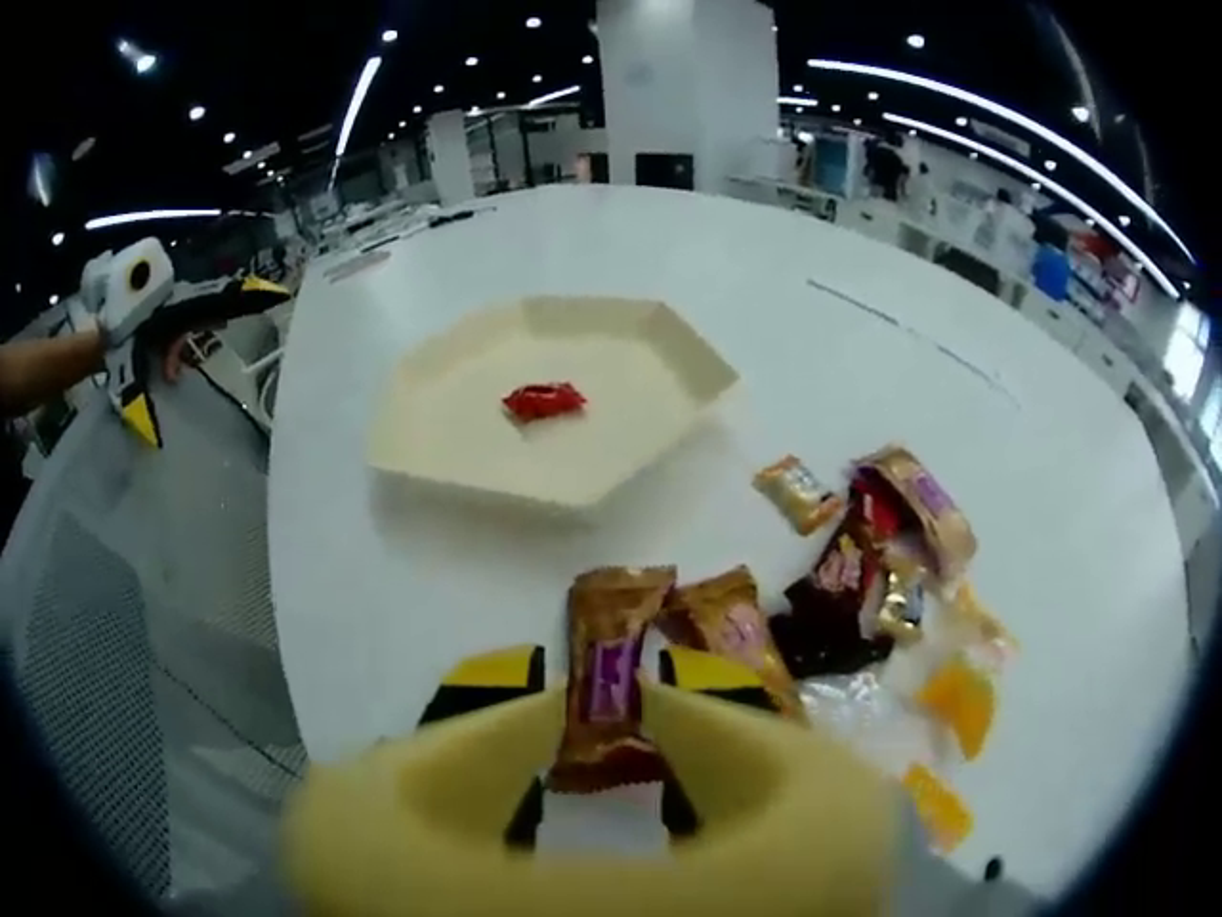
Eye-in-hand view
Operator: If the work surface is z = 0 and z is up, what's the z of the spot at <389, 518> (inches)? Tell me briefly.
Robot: It's 0.0 inches up.
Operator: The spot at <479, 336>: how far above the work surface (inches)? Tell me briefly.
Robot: It's 0.8 inches up.
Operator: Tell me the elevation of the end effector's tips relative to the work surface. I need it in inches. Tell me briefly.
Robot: The drop is 0.7 inches.
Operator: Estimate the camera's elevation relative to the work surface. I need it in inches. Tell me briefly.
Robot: The camera is at 5.8 inches.
